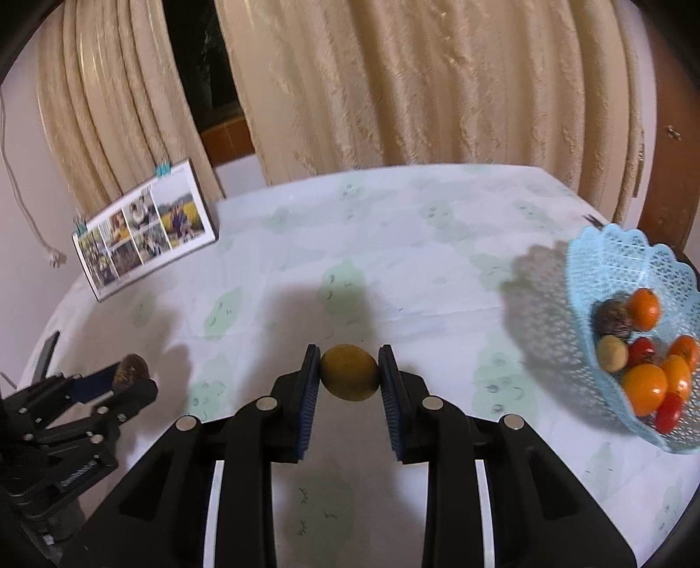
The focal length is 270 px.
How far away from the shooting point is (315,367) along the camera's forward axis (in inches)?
4.19

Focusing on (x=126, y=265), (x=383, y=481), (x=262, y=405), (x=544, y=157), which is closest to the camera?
(x=262, y=405)

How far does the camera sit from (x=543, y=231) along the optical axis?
9.94 inches

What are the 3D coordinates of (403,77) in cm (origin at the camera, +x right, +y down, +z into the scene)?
(11.4, -42.6, 41.7)

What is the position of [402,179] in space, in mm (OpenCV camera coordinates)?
(88, -171, 399)

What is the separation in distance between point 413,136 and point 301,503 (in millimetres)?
631

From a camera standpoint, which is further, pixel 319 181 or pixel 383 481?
pixel 319 181

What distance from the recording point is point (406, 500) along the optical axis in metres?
0.109

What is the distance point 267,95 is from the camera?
0.503 metres

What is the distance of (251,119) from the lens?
495mm

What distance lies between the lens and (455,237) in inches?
10.72

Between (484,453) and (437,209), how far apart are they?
0.310m

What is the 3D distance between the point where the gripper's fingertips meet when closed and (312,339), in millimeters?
86

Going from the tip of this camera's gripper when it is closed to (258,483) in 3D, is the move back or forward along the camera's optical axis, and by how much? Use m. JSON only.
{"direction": "back", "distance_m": 0.083}

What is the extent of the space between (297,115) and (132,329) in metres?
0.572

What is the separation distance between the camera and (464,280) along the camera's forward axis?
224 millimetres

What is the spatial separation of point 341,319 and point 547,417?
0.572ft

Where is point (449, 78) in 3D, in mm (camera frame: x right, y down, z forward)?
(232, -468, 438)

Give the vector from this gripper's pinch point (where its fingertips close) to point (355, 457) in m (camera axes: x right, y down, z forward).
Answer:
(0.004, 0.065, 0.006)

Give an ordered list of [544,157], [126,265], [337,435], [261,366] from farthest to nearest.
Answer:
[544,157] > [126,265] > [261,366] > [337,435]

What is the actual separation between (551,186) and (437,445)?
472 millimetres

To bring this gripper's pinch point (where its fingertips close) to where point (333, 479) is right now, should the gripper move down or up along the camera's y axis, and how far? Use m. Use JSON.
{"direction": "down", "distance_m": 0.076}

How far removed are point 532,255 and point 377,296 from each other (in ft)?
0.556

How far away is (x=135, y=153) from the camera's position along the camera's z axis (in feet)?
1.556

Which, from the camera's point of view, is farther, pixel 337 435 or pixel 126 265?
pixel 126 265

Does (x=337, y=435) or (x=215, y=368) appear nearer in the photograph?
(x=337, y=435)

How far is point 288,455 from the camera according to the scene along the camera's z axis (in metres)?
0.064
